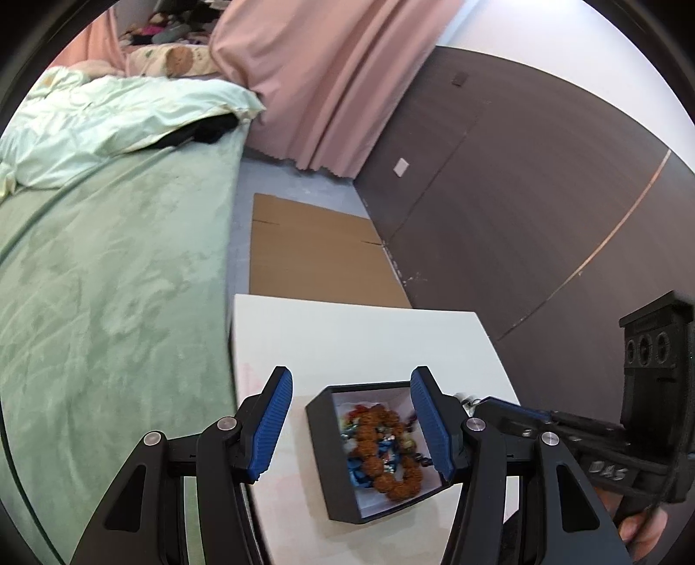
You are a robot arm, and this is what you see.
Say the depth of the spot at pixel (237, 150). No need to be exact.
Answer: 53 centimeters
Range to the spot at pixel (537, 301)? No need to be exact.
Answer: 66 centimeters
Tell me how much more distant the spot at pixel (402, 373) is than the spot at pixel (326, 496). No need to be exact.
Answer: 14 centimeters
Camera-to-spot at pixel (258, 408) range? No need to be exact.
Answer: 8 centimeters
